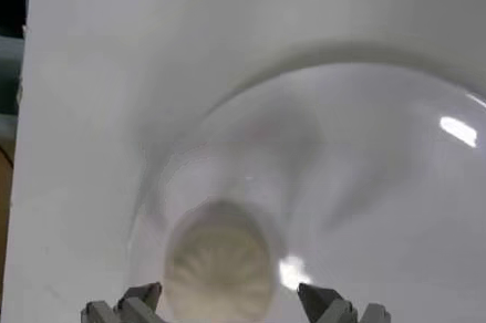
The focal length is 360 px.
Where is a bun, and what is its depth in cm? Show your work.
Location: (218, 260)
Edges: (165, 273), (270, 273)
Span in pixels = 270 − 165 = 105 px
True span ≈ 7.8 cm
Depth = focal length × true span ÷ span in pixels = 360 × 7.8 ÷ 105 = 26.7 cm
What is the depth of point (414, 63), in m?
0.253
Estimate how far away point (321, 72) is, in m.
0.242
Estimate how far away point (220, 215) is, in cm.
27.0
